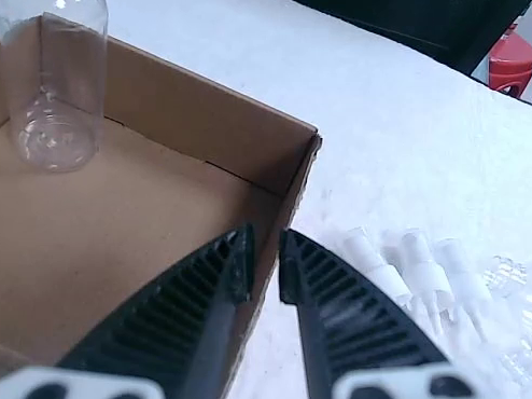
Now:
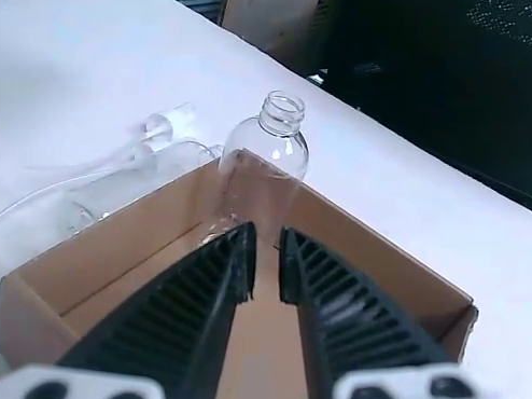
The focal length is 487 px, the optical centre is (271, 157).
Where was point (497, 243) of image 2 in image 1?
[359, 77]
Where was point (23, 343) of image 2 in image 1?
out of view
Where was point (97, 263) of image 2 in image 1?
out of view
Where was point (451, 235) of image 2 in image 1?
[315, 77]
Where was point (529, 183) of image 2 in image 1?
[394, 15]
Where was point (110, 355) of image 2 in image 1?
on the gripper
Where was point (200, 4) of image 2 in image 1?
out of view
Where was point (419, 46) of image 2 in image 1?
out of view
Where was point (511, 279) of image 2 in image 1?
[373, 109]
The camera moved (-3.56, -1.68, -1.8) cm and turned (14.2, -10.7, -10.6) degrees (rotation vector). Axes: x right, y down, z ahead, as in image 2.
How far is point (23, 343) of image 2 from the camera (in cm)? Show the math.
Same point in image 1: out of view, so can't triangulate
Depth ~ 19.2 cm
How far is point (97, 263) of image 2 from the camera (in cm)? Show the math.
Same point in image 1: out of view, so can't triangulate
Depth ~ 22.4 cm
